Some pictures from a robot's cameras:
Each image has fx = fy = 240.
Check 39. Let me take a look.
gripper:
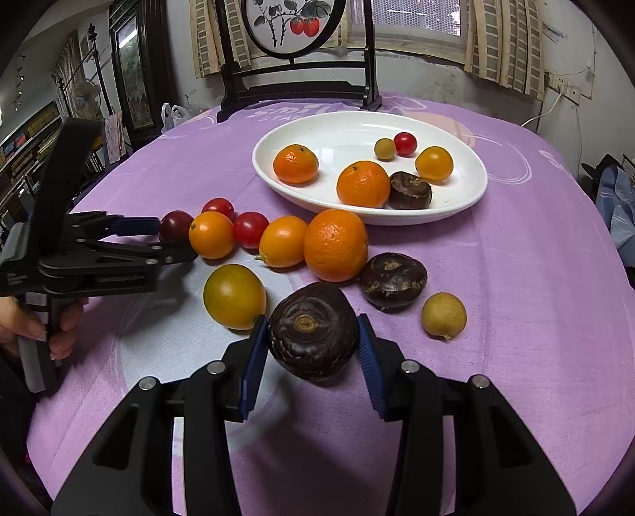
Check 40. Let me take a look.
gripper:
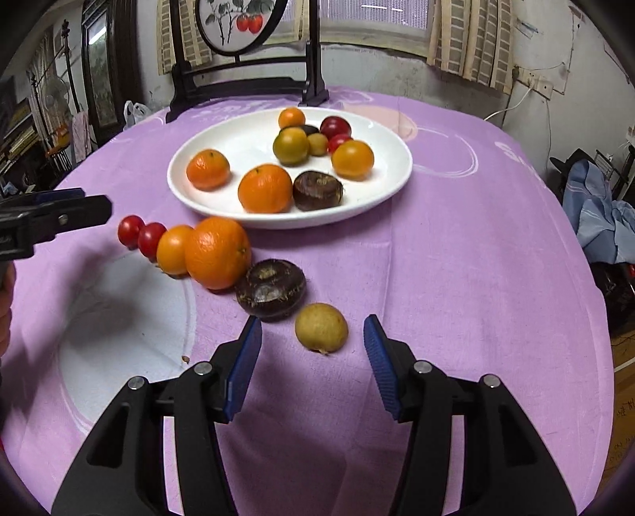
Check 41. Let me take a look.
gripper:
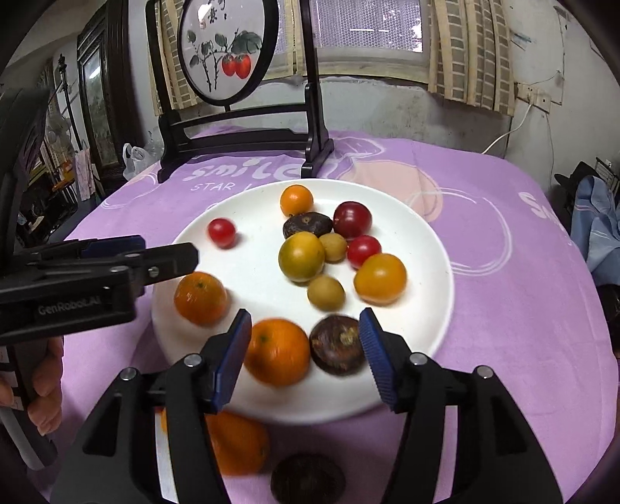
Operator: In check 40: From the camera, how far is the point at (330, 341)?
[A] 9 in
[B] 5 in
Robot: [B]
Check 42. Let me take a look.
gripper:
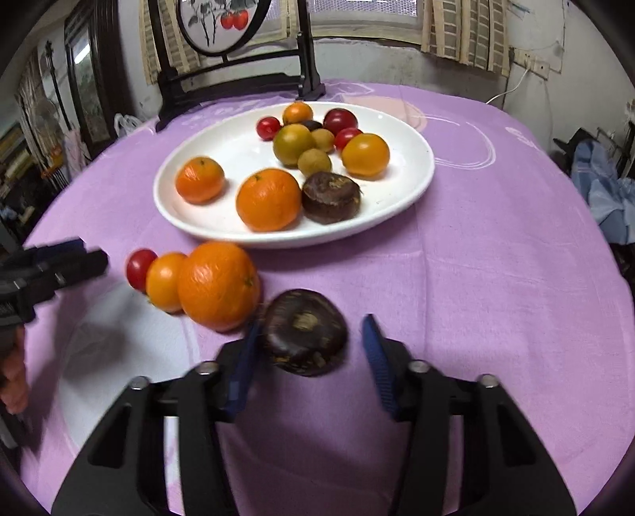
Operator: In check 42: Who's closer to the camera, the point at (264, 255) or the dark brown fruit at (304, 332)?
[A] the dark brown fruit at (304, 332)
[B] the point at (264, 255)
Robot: [A]
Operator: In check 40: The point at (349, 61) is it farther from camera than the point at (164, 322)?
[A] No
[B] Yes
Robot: [B]
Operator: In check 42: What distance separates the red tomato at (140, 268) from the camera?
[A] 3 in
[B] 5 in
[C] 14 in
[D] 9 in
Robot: [B]
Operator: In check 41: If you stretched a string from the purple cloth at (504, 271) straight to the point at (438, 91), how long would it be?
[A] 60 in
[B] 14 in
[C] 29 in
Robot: [C]
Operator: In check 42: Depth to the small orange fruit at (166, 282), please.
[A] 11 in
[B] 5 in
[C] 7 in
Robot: [B]
